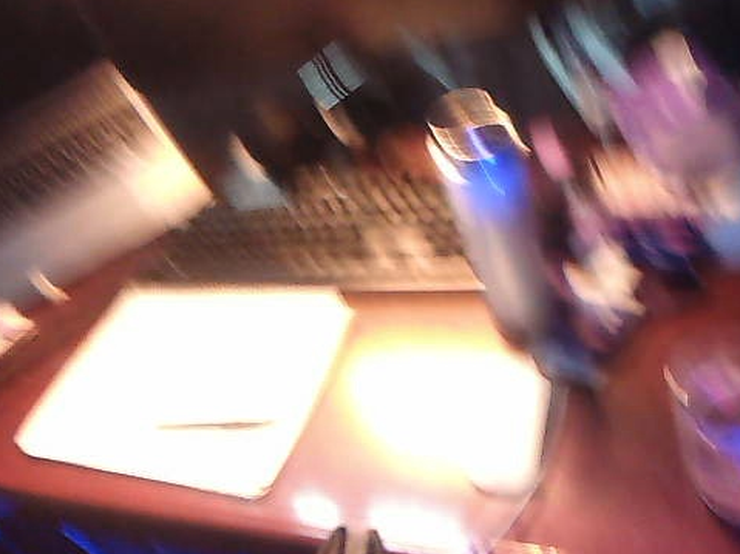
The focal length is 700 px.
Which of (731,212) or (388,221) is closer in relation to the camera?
(731,212)

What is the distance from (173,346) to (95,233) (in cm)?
29.4

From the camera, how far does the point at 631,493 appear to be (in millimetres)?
490

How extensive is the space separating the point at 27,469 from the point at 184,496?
0.653ft

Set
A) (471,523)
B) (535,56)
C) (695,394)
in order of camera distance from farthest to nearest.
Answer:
(535,56) → (471,523) → (695,394)

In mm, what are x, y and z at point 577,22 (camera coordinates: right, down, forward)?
(236, -292, 782)

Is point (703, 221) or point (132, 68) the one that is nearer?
point (703, 221)

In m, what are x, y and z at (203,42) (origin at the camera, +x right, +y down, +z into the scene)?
(-0.224, -0.317, 0.961)

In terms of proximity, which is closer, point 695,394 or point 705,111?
point 695,394

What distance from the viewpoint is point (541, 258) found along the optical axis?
589 mm

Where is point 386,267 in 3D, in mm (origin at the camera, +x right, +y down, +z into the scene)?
(18, -10, 743)

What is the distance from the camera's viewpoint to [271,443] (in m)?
0.635

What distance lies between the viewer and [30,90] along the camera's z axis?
1.011 metres

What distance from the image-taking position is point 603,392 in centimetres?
56.0

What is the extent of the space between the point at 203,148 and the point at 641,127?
0.634 meters

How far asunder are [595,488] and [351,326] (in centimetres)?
30.5

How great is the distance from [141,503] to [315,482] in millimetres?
166

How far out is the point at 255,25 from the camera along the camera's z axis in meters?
0.918

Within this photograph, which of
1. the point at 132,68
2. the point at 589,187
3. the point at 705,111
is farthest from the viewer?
the point at 132,68

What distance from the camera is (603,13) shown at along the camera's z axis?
0.771 metres

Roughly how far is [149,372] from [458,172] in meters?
0.421

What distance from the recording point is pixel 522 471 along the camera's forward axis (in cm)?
52.6

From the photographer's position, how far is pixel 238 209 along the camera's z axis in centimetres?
90.4
